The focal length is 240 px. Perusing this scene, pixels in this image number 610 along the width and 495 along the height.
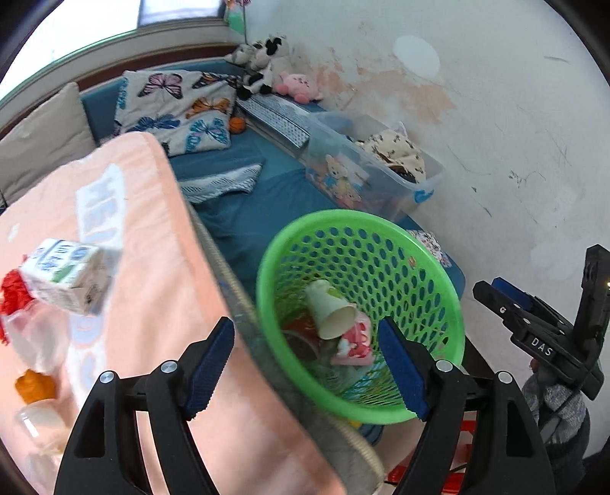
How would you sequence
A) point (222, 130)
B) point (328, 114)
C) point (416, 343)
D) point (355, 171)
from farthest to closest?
point (222, 130) → point (328, 114) → point (355, 171) → point (416, 343)

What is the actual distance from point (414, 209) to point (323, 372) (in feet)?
2.41

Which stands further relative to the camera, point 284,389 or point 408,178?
point 408,178

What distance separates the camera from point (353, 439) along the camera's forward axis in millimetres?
162

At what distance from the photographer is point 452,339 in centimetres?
24.8

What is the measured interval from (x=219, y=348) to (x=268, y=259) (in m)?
0.15

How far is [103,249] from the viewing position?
20.4 cm

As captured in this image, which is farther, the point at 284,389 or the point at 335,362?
the point at 335,362

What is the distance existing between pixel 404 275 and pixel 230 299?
0.870ft

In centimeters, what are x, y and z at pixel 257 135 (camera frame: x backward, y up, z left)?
(-100.3, 59.6, 22.4)

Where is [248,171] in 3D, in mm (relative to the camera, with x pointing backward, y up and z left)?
(-781, 314, 201)

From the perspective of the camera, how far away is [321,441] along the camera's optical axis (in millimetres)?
156

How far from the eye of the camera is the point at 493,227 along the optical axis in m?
0.61

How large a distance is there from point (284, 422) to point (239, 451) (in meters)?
0.05

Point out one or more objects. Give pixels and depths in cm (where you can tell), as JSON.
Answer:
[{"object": "orange-capped bottle", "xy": [36, 388]}, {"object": "red scrap", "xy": [13, 295]}, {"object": "pink packet", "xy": [355, 343], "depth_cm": 37.7}, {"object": "stained wall", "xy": [496, 133]}, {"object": "milk carton", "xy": [69, 278]}, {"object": "green mesh basket", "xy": [362, 219]}]

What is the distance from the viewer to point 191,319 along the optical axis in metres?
0.19

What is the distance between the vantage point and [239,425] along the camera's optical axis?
14.7 centimetres

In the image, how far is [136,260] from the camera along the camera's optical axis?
0.21m
